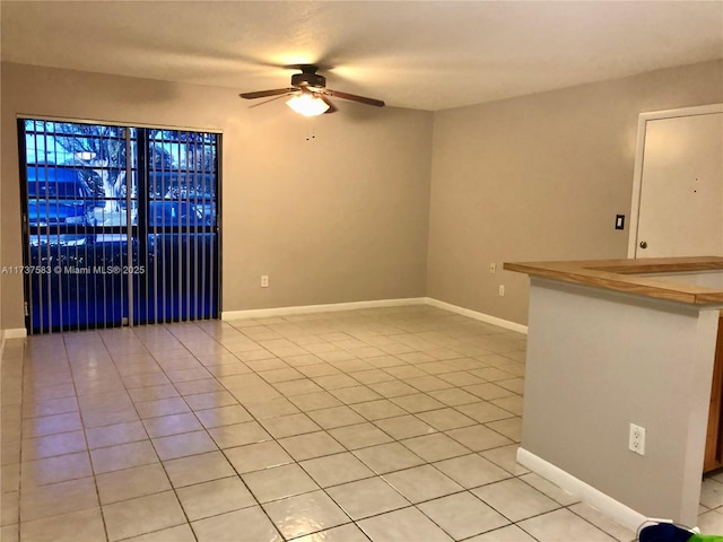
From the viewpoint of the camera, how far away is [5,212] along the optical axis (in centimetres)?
464

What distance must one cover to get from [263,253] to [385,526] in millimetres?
3916

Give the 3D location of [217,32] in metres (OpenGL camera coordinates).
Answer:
(-0.90, 1.49, -3.52)

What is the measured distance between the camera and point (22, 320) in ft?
15.8

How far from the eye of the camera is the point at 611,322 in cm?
229

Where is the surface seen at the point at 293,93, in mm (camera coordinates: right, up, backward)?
(-524, 1363, -4316)

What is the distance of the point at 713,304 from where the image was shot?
6.32ft

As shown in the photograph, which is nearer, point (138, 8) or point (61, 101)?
point (138, 8)

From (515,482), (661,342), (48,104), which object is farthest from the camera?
(48,104)

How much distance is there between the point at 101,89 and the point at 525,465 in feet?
14.7

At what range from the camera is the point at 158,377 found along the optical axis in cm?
390

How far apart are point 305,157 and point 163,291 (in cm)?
196

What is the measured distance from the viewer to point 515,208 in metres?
5.48

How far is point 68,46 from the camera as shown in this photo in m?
4.00

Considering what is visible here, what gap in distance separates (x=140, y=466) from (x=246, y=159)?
354cm

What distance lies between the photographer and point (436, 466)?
271cm

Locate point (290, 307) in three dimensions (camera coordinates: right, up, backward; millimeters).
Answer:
(-754, -392, -6020)

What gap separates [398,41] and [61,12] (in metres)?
1.99

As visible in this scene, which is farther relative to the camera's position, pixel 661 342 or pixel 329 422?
pixel 329 422

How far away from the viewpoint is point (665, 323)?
2072mm

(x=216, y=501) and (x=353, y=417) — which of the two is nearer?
(x=216, y=501)

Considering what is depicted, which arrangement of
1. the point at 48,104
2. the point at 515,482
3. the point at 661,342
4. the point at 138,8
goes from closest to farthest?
the point at 661,342, the point at 515,482, the point at 138,8, the point at 48,104

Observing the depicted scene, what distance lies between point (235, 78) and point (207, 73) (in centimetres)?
26
